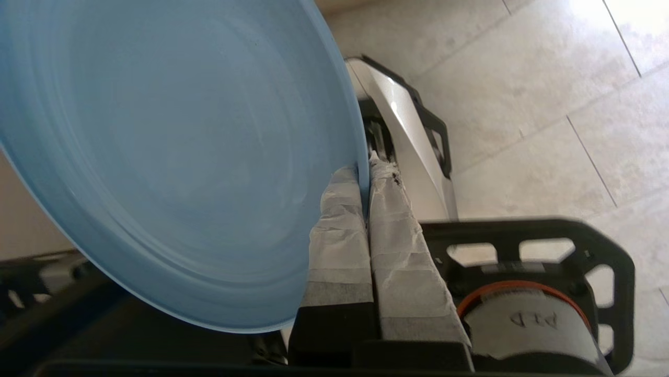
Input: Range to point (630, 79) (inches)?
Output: About 35.4 inches
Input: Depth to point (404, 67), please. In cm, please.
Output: About 104.1 centimetres
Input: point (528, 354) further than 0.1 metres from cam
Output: Yes
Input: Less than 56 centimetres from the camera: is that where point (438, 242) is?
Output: Yes
